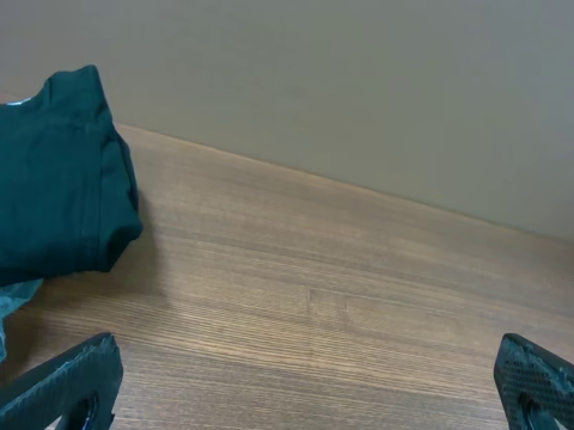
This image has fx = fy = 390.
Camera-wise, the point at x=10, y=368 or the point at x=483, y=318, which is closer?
the point at x=10, y=368

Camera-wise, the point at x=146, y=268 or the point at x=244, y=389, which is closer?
the point at x=244, y=389

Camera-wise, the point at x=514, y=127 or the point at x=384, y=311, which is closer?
the point at x=384, y=311

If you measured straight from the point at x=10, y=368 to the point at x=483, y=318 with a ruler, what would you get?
42.8 centimetres

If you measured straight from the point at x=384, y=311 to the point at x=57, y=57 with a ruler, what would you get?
52.9 centimetres

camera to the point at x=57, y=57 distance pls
53.5 centimetres

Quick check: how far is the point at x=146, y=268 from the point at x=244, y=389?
14.3 centimetres

